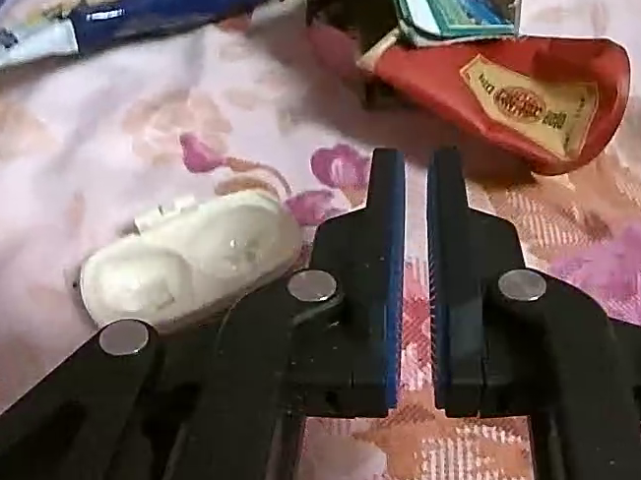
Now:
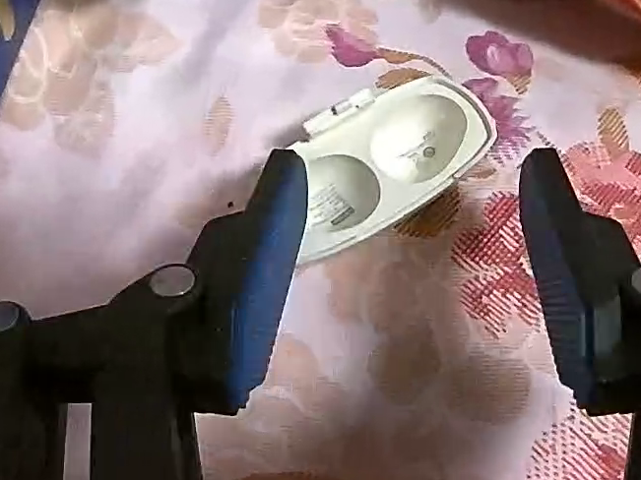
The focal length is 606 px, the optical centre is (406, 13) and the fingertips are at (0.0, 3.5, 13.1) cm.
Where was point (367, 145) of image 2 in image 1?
[190, 245]
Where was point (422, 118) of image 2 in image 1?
[245, 226]
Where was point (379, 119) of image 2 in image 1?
[202, 223]
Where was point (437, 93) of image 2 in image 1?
[259, 205]
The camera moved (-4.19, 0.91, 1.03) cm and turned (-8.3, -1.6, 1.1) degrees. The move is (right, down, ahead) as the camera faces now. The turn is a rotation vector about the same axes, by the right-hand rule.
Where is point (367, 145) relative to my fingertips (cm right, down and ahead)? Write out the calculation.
In image 1: (190, 245)
Lens distortion: too large to triangulate
Depth by eye ≈ 13.9 cm
Right of the camera = (x - centre x) × depth / focal length = (367 - 406) × 13.9 / 606 = -0.9 cm
Down from the camera = (y - centre y) × depth / focal length = (145 - 13) × 13.9 / 606 = 3.0 cm
From the fingertips = (right, down, depth) - fingertips = (-0.9, 3.0, 13.9) - (0.0, 3.5, 13.1) = (-0.9, -0.5, 0.8) cm
Is that point where the fingertips would close? maybe
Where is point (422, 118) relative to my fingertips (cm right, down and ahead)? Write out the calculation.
In image 1: (245, 226)
Lens distortion: too large to triangulate
Depth by eye ≈ 14.6 cm
Right of the camera = (x - centre x) × depth / focal length = (422 - 406) × 14.6 / 606 = 0.4 cm
Down from the camera = (y - centre y) × depth / focal length = (118 - 13) × 14.6 / 606 = 2.5 cm
From the fingertips = (right, down, depth) - fingertips = (0.4, 2.5, 14.6) - (0.0, 3.5, 13.1) = (0.4, -1.0, 1.5) cm
Is that point where the fingertips would close? no
